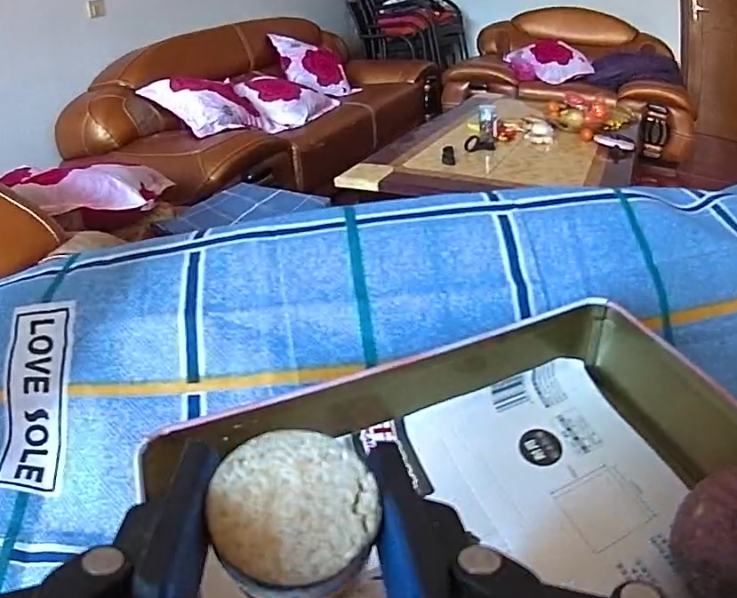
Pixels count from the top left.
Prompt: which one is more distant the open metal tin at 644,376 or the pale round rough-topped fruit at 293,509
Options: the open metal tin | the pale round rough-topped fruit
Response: the open metal tin

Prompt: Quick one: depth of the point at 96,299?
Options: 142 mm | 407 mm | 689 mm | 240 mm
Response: 240 mm

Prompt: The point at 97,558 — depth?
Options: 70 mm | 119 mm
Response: 70 mm

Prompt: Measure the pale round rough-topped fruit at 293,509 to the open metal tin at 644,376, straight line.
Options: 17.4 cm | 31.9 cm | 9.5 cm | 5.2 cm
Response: 17.4 cm

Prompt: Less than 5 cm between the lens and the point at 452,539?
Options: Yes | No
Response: No

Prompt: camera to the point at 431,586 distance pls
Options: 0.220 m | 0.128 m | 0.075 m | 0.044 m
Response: 0.075 m

